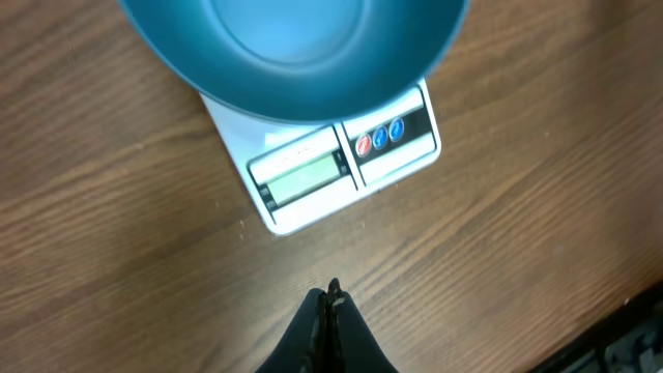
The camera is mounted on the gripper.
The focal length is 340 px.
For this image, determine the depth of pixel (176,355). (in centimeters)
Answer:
26cm
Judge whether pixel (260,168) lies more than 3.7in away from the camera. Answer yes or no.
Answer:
yes
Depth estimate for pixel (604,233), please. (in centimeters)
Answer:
35cm
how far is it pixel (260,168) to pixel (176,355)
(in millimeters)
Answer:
164mm
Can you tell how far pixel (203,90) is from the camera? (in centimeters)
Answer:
14cm
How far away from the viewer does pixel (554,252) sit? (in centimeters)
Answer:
34cm
